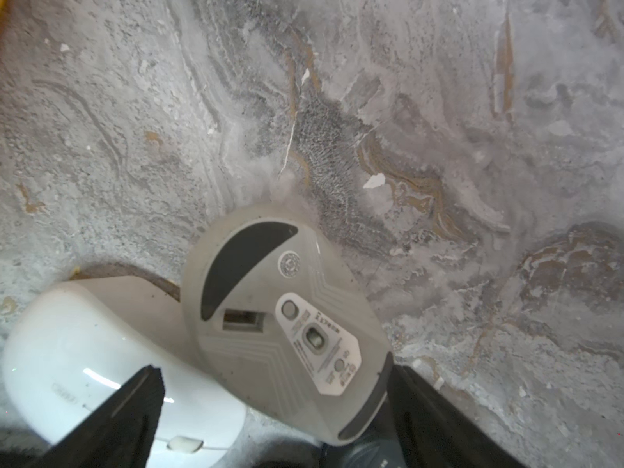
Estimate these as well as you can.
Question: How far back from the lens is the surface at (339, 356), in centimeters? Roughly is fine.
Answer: 11 centimeters

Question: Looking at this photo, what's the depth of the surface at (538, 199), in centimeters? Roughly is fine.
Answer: 18 centimeters

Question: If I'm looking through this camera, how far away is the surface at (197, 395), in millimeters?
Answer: 107 millimeters

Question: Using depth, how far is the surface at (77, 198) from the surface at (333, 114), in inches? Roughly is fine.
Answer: 5 inches

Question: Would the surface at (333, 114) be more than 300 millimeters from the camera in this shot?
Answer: no

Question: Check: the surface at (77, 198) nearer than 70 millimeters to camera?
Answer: no

